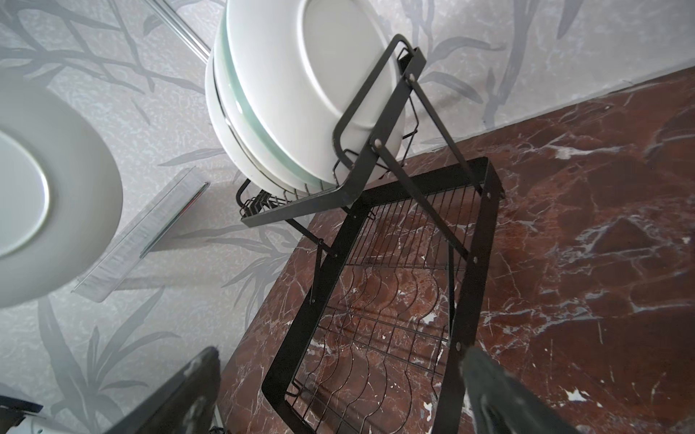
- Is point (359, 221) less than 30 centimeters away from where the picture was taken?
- no
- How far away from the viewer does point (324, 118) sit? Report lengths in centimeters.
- Depth: 19.2 centimeters.
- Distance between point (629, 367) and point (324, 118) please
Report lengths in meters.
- About 0.315 meters.
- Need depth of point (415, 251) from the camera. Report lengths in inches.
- It's about 17.3 inches away.
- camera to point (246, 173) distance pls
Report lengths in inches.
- I'd say 10.0 inches.
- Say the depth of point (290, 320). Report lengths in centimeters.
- I'd estimate 59.5 centimeters.
